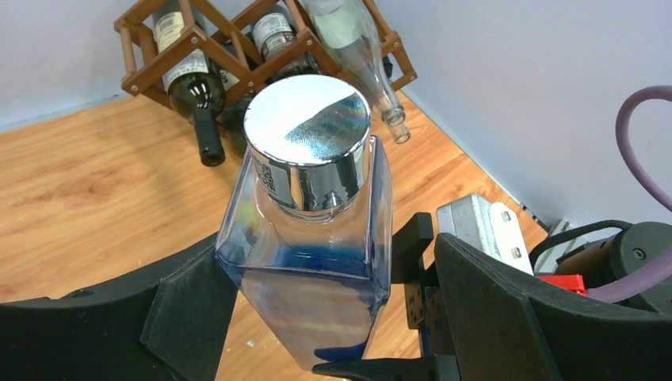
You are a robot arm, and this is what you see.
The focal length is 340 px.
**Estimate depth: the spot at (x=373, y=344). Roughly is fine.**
Around 51 centimetres

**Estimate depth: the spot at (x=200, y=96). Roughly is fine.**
Around 45 centimetres

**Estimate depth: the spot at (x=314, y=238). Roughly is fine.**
Around 10 centimetres

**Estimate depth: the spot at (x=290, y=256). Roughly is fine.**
Around 10 centimetres

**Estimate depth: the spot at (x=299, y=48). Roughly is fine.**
Around 48 centimetres

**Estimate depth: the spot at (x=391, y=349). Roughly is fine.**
Around 52 centimetres

